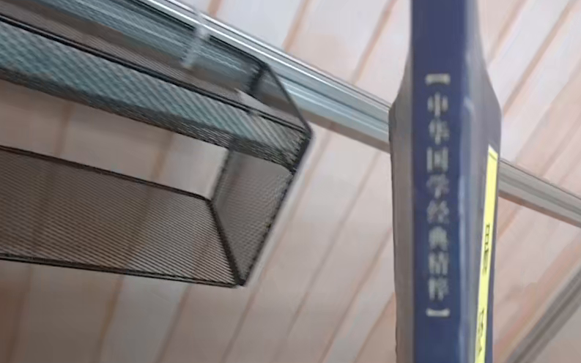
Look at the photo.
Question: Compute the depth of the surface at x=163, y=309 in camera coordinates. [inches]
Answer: 22.5 inches

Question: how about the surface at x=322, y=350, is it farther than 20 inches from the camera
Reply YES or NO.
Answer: YES

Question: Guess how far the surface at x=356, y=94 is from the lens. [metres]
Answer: 0.498 metres

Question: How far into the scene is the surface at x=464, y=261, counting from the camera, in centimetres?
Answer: 6.7 centimetres

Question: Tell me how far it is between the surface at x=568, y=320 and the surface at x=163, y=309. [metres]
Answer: 0.710 metres

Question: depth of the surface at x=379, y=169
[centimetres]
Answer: 57.6 centimetres

